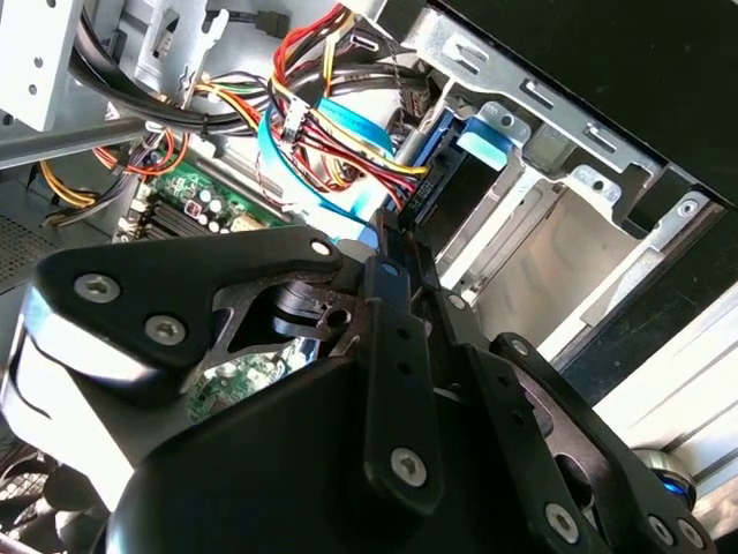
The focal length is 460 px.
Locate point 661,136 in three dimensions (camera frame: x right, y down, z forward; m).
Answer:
(0.079, -0.037, 0.122)

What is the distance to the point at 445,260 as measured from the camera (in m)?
0.167

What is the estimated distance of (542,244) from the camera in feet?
0.894

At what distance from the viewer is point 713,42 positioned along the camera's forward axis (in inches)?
4.40

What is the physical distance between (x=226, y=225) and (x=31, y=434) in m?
0.254

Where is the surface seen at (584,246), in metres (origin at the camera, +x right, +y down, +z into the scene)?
(0.096, -0.013, 0.202)

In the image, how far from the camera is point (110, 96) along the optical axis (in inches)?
8.54

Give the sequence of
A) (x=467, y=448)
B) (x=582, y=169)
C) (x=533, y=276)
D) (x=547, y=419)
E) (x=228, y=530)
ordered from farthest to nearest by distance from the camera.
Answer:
(x=533, y=276) → (x=582, y=169) → (x=547, y=419) → (x=467, y=448) → (x=228, y=530)

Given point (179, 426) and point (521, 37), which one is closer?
point (179, 426)

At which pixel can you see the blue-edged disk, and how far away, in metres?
(479, 143), 0.141 metres

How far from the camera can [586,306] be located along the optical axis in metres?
0.152

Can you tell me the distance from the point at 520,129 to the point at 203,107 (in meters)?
0.201

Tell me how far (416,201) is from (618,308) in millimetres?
74

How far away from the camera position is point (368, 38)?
0.207 metres

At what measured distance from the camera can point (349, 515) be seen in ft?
0.204

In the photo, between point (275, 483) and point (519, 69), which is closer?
point (275, 483)

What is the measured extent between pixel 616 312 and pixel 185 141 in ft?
0.882

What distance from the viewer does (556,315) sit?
186 millimetres
